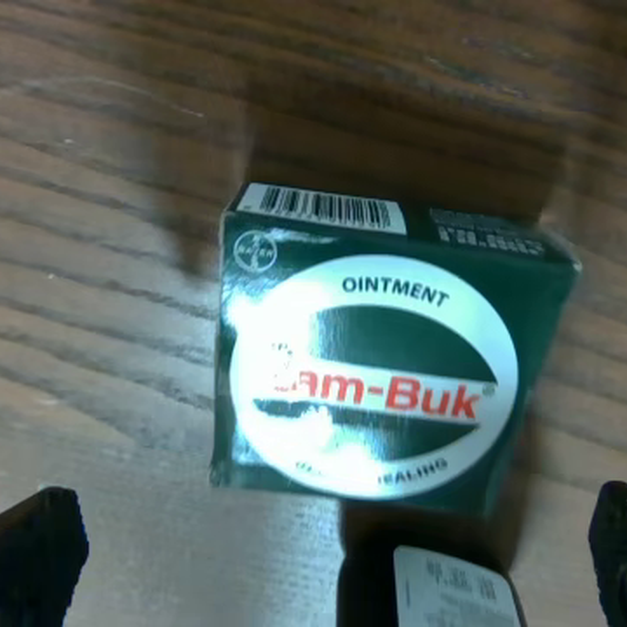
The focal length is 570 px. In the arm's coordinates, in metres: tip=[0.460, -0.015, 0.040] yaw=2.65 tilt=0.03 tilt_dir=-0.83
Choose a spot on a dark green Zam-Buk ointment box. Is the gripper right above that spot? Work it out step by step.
Dark green Zam-Buk ointment box: pixel (394, 298)
Going straight down, the gripper lands at: (321, 437)
Offset right in the image ≈ 0.012 m
Offset up in the image ≈ 0.030 m
Image right, in the arm's axes = (cos(yaw), sin(yaw)) = (cos(2.65), sin(2.65)) = (-0.882, 0.472)
Image up, in the arm's axes = (-sin(yaw), cos(yaw)) = (-0.472, -0.882)
Move = offset right * image right + offset up * image up = 0.012 * (-0.882, 0.472) + 0.030 * (-0.472, -0.882) = (-0.025, -0.021) m
Goal = tip + move = (0.460, -0.015) + (-0.025, -0.021) = (0.435, -0.036) m
Length of the move = sqrt((-0.025)^2 + (-0.021)^2) = 0.033 m
Lined up (within 0.02 m)? 0.033 >= 0.02, so no
